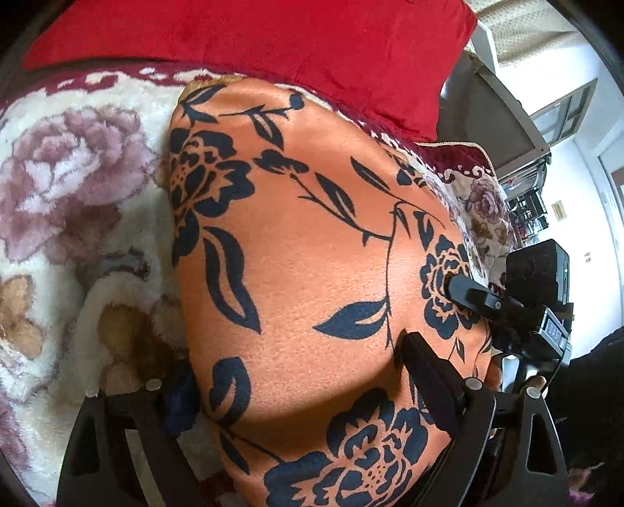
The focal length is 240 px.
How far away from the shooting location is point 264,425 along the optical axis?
0.068 meters

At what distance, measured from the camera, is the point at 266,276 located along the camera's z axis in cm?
7.8

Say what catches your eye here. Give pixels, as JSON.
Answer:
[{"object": "plush blanket", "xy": [78, 176]}]

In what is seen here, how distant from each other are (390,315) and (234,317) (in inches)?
2.60

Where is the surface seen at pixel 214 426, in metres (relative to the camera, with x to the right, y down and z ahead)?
(-0.037, 0.061, 0.072)

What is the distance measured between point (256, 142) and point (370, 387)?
0.118 m

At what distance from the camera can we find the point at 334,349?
0.082 metres

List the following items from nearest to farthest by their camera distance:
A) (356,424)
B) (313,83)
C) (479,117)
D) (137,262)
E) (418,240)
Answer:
(356,424)
(137,262)
(418,240)
(313,83)
(479,117)

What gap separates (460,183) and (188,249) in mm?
660

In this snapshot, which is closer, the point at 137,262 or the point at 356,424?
the point at 356,424

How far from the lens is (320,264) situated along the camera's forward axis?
87mm

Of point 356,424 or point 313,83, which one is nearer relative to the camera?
point 356,424

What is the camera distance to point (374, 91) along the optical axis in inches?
13.66

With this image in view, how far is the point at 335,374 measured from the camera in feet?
0.266

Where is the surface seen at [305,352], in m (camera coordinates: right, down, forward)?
(-0.002, 0.028, 0.077)

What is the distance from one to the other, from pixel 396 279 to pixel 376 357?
0.124 ft

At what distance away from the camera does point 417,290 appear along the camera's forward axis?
117 mm

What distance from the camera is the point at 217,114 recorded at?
94mm
